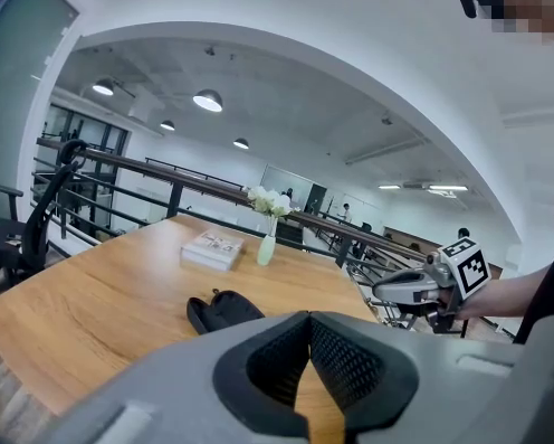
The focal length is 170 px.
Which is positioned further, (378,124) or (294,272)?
(378,124)

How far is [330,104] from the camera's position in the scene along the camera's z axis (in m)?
3.388

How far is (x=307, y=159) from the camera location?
5716 millimetres

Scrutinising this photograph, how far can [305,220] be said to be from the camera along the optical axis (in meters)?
0.986

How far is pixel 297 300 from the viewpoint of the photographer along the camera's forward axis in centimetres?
51.7

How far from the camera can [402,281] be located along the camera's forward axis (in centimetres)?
23.0

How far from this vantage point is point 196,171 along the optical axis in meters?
6.013

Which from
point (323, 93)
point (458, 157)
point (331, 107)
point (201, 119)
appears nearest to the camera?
point (458, 157)

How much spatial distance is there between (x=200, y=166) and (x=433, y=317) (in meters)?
6.910

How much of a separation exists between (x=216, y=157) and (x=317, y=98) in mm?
3992

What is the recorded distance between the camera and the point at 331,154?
5.632 metres

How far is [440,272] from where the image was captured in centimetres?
18.3

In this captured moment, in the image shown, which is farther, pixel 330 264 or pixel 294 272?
pixel 330 264

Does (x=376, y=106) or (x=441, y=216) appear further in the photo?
(x=441, y=216)

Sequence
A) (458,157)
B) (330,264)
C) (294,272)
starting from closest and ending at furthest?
1. (294,272)
2. (330,264)
3. (458,157)

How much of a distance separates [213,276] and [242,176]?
589.2 centimetres

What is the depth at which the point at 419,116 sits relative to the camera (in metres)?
1.023

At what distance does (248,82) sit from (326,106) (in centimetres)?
198.3

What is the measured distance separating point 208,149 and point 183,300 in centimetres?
651.2

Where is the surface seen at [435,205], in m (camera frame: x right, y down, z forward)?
(5.332, -0.661, 4.217)

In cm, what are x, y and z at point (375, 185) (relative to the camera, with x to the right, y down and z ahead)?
(388.8, -153.6, 590.9)

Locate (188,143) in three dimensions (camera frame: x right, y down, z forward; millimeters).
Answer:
(-3312, -2848, 5743)

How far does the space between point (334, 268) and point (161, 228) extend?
91.8 centimetres
